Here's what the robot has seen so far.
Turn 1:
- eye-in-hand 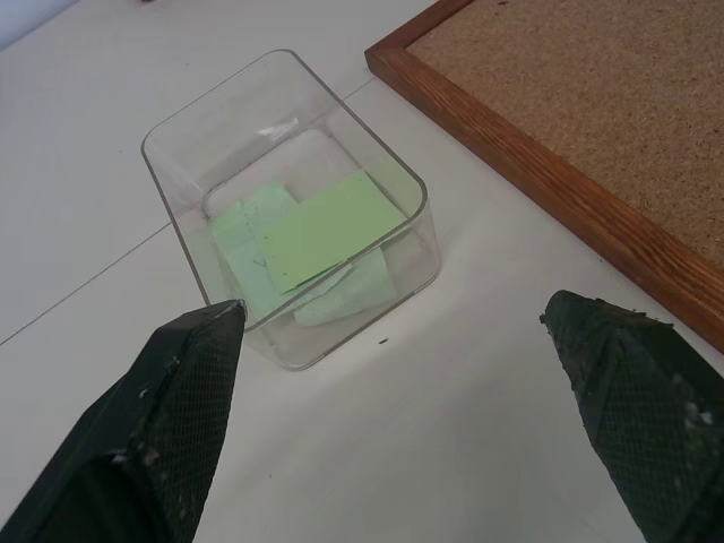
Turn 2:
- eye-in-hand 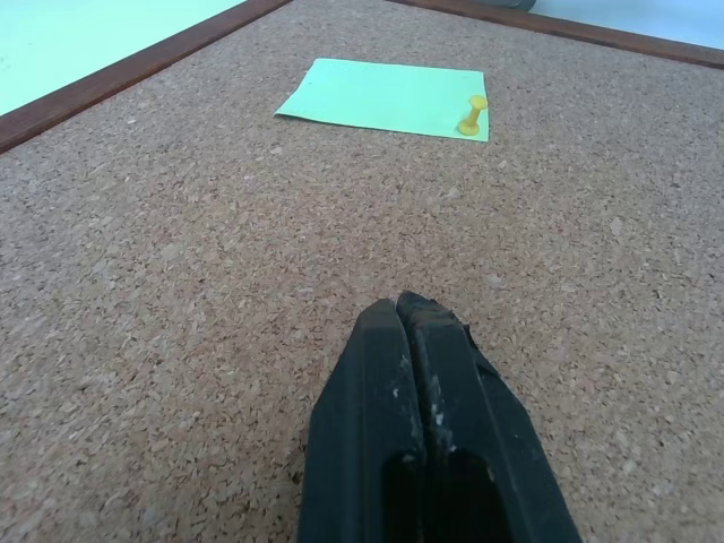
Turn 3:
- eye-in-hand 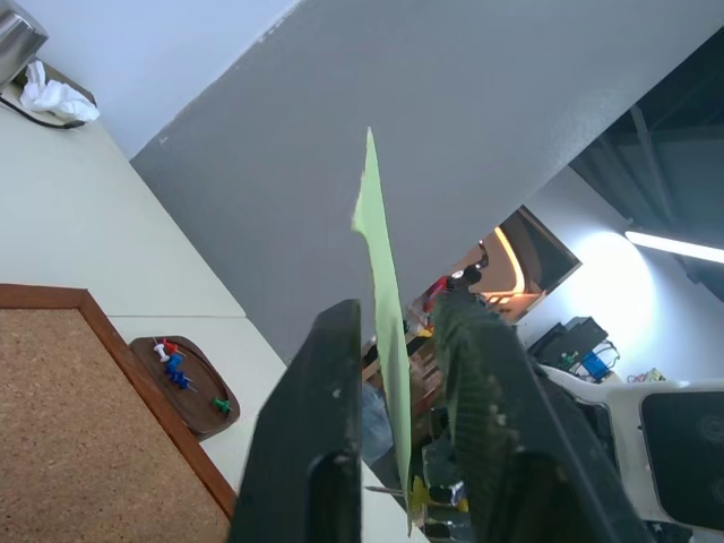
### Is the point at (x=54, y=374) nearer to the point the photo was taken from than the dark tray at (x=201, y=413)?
yes

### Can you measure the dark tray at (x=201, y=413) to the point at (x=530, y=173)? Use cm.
75.4

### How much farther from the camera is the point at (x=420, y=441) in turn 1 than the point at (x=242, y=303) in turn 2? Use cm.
6.8

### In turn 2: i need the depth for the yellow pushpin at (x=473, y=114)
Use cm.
15.9

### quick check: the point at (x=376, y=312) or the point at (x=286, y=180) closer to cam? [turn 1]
point at (x=376, y=312)

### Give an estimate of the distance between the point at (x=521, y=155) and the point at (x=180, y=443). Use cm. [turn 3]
78.6

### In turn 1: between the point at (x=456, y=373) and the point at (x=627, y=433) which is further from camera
point at (x=456, y=373)

